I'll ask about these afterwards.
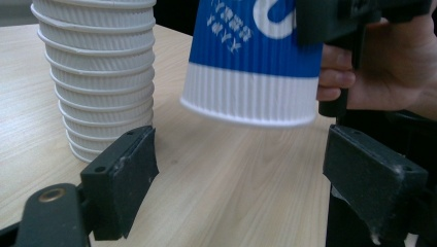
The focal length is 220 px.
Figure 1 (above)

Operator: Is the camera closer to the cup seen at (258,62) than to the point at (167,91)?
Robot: Yes.
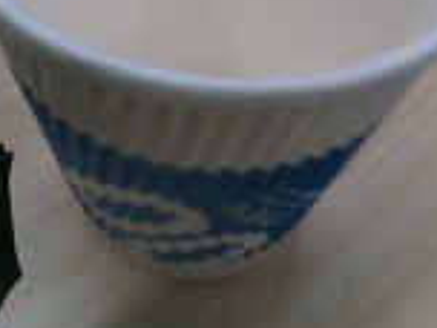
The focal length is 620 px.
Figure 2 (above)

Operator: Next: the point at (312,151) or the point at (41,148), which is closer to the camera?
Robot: point at (312,151)
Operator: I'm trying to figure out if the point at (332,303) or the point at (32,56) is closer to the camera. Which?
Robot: point at (32,56)
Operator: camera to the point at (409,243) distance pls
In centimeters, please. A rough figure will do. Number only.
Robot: 16
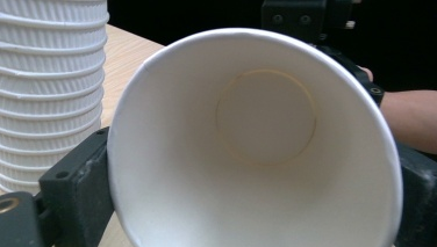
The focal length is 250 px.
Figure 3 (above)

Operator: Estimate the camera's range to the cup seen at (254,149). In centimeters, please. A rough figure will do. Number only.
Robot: 11
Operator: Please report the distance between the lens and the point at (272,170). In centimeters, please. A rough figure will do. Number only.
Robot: 11
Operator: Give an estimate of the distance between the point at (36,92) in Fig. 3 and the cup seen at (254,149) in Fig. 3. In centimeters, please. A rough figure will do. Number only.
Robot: 13
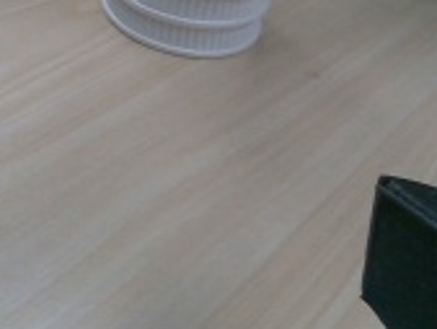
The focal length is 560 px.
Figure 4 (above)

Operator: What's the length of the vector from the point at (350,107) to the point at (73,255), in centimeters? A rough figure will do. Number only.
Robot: 14
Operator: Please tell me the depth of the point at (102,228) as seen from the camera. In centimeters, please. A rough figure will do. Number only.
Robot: 17
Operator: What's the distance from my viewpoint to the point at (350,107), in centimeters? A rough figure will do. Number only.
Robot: 25
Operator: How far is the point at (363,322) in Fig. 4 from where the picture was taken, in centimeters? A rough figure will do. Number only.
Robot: 17
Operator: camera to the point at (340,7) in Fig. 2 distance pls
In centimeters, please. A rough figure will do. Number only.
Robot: 12
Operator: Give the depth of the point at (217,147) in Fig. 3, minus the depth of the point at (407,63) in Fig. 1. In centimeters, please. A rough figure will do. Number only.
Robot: -6
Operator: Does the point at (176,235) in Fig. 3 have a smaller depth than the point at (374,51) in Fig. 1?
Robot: Yes.
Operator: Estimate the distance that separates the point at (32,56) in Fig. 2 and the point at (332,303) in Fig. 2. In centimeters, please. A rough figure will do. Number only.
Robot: 10
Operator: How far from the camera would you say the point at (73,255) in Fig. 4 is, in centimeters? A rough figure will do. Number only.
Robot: 16
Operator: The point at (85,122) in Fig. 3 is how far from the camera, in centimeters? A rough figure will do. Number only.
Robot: 18
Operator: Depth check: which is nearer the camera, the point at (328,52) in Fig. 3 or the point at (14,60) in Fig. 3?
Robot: point at (14,60) in Fig. 3
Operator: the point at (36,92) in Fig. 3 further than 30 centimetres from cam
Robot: No.
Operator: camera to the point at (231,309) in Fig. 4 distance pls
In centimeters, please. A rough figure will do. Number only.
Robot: 16
